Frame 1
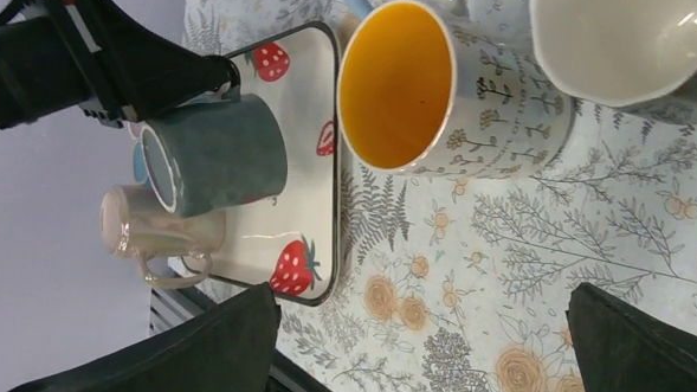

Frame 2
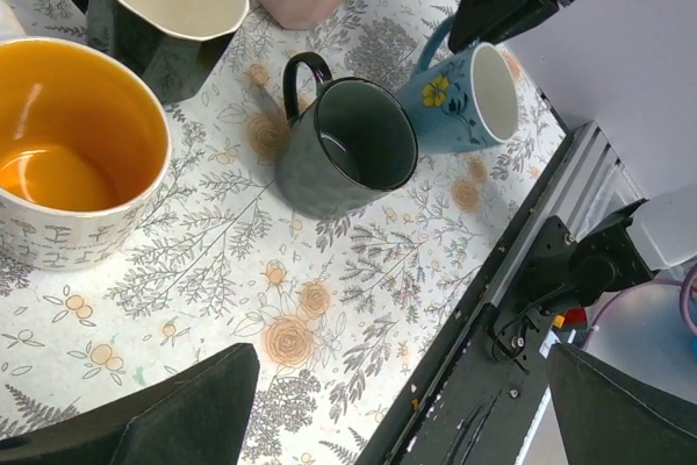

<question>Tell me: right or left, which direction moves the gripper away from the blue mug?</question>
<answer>Left</answer>
